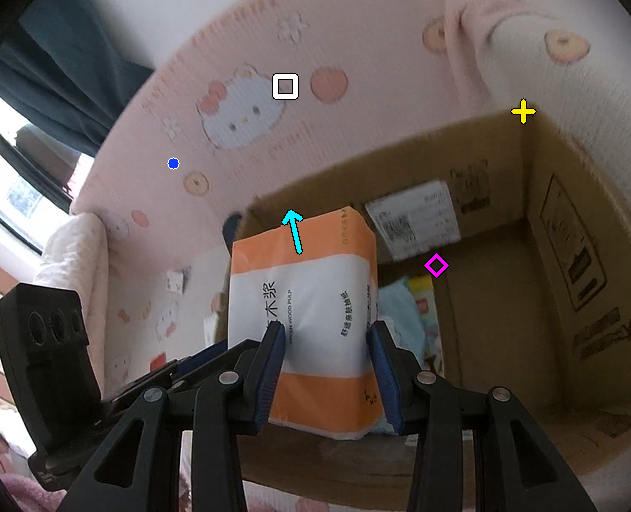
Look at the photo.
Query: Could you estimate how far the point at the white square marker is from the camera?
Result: 15.2 inches
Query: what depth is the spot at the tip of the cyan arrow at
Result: 10.1 inches
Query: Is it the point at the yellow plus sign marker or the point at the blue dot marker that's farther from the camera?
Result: the point at the blue dot marker
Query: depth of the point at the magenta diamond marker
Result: 12.1 inches
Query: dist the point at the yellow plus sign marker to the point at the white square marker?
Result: 15.0 inches
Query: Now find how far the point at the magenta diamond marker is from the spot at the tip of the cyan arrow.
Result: 7.6 inches
